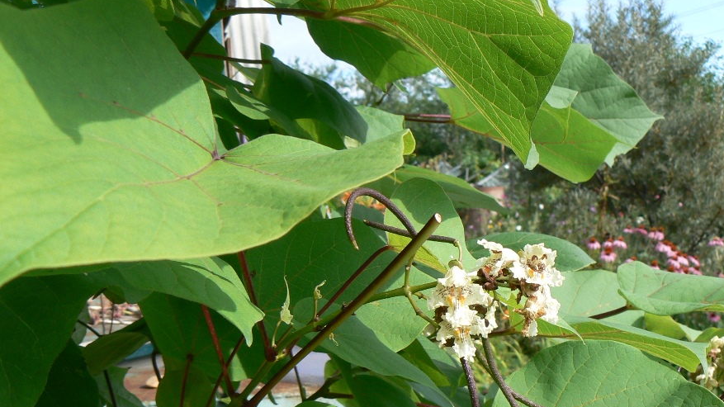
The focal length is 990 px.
1. Which is further off, point 702,404 or point 578,163? Return JSON.
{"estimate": "point 578,163"}
2. What is the direct line distance between point 702,404 and the flower cluster seen at 479,302? (Unit: inches) Return JSON.
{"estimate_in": 6.8}
3. Camera-to-flower cluster seen at 479,302 range? (Unit: inches) Return JSON.
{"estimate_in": 23.3}
4. Tell me which of point 77,222 and point 470,14 sits nearer to the lens. Return JSON.
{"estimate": "point 77,222"}
5. If I drew a straight line from point 578,163 to point 470,14, how long would it be? (Unit: inches) Return JSON.
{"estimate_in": 15.5}
